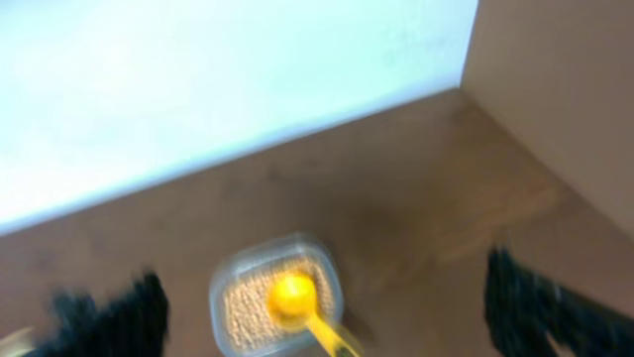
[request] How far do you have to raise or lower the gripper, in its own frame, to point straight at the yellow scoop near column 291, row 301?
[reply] Down: 9.4 in.
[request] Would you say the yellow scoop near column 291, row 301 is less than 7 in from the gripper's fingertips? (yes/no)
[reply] No.
